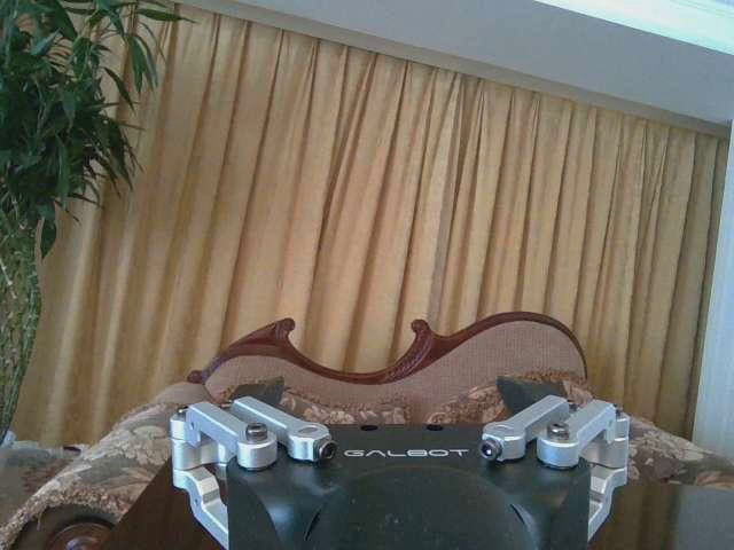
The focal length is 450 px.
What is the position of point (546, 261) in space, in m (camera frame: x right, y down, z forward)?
(1.033, -0.108, 2.616)

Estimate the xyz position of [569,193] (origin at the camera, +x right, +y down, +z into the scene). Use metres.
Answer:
(1.179, -0.513, 2.640)

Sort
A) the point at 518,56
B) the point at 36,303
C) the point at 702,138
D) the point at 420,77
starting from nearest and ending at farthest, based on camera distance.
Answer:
1. the point at 36,303
2. the point at 518,56
3. the point at 420,77
4. the point at 702,138

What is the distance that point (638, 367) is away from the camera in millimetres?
2704

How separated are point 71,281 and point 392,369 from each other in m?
1.592

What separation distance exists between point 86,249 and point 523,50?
2.275 meters

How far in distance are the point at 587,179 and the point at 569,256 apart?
0.470 meters

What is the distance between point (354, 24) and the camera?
2120 millimetres

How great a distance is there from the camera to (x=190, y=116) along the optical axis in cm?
227.8

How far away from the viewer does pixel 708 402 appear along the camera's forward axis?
2.219 metres

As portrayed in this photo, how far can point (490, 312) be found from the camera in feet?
8.348

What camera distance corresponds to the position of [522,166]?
261.1cm

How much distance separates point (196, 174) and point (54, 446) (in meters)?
1.492

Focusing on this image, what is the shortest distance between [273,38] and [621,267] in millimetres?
2346

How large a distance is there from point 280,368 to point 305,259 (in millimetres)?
735

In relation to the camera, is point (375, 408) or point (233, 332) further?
point (233, 332)

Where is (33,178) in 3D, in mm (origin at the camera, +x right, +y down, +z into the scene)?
(-1139, -349, 1530)

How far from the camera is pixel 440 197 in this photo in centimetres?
245.6

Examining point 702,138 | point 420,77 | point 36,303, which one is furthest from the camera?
point 702,138

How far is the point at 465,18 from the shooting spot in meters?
1.918

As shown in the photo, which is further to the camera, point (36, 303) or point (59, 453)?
point (59, 453)

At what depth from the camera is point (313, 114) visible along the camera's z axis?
238.5 centimetres
